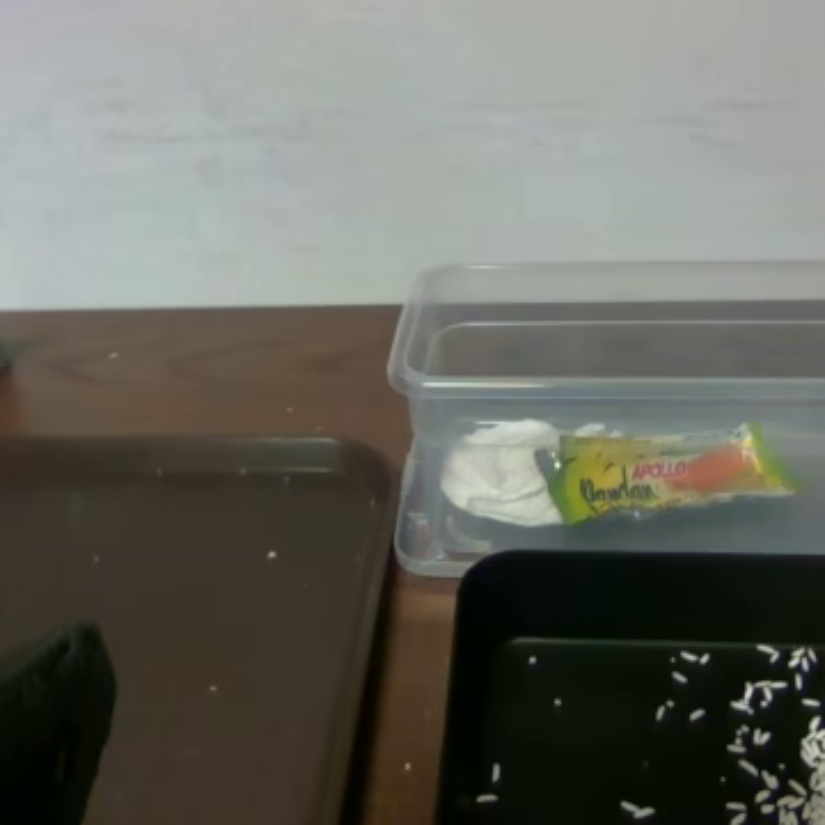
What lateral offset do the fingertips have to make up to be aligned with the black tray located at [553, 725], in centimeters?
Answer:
3.3 right
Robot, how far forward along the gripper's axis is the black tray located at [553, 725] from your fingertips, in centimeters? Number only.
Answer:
13.0
